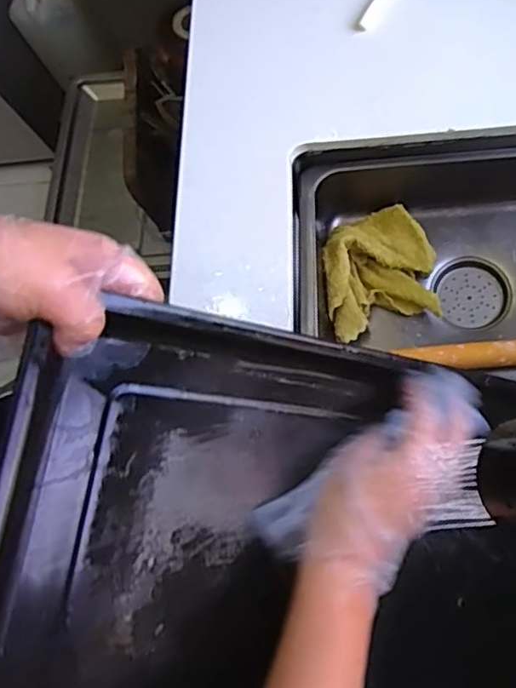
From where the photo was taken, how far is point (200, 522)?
0.390m

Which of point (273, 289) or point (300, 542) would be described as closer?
point (300, 542)

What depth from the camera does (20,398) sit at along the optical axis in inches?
13.29

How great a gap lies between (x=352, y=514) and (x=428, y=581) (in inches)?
5.80

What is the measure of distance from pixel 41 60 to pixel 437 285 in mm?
1375

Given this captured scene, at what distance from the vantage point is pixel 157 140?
3.788ft

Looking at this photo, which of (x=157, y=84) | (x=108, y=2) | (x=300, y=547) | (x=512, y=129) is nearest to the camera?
(x=300, y=547)

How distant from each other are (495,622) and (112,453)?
1.176 ft

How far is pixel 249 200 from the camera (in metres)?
0.626

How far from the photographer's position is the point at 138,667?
0.372 meters

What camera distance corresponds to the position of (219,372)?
0.388 metres

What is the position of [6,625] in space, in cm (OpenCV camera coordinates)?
(-11.4, 13.1, 34.2)

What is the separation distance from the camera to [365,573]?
377mm

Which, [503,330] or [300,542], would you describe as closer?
[300,542]

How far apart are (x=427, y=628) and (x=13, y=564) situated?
306 millimetres

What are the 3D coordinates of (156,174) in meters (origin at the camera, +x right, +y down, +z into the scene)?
(-0.175, -0.321, 1.159)

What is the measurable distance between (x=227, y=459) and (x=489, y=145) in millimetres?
417

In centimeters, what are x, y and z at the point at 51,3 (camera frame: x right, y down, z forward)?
(-47.8, -82.7, 151.1)

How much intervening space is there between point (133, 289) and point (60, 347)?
0.150 ft

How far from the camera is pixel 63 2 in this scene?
4.945ft

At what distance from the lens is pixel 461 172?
0.612 metres

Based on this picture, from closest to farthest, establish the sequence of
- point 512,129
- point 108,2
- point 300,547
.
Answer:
point 300,547
point 512,129
point 108,2
